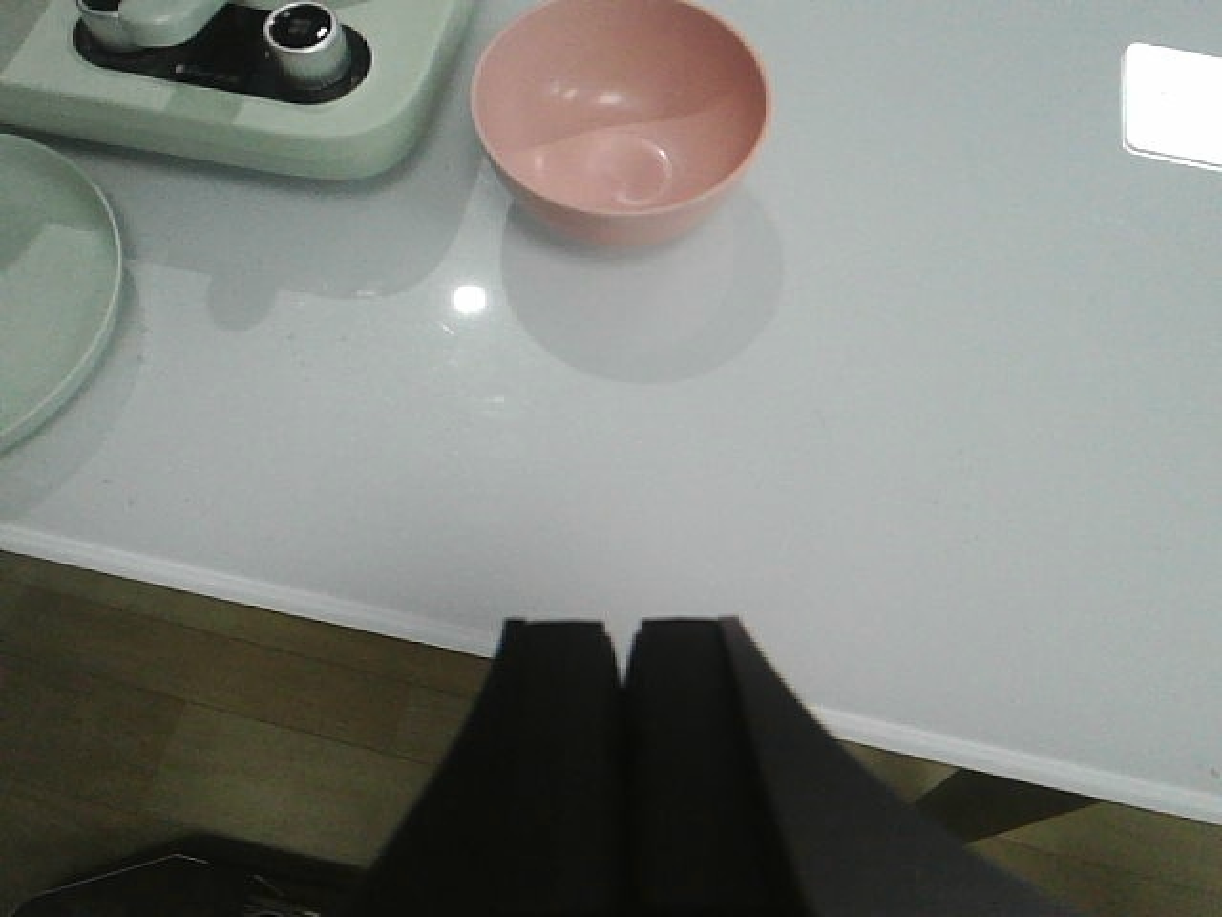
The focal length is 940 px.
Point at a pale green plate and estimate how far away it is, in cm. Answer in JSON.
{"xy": [62, 253], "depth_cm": 43.5}
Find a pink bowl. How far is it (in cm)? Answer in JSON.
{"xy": [621, 109], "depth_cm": 46.3}
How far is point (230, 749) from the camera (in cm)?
107.4
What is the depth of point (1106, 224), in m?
0.47
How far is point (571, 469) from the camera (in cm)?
40.6
